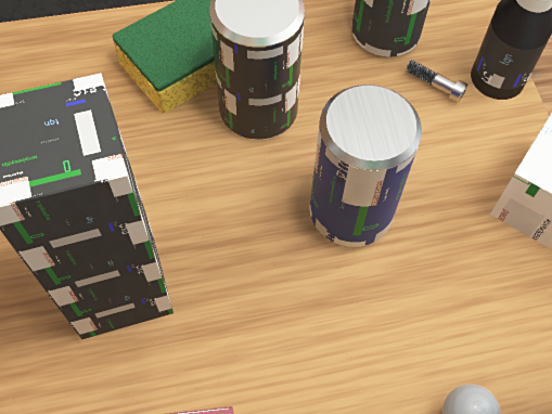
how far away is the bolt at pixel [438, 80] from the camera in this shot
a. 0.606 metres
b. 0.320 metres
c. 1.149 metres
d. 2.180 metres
a. 0.606 metres

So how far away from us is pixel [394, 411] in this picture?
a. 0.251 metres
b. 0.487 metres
b. 0.487 metres

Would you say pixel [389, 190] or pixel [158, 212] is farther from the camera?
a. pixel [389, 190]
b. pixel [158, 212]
b. pixel [158, 212]

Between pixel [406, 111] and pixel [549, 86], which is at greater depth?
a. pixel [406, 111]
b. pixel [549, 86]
b. pixel [549, 86]

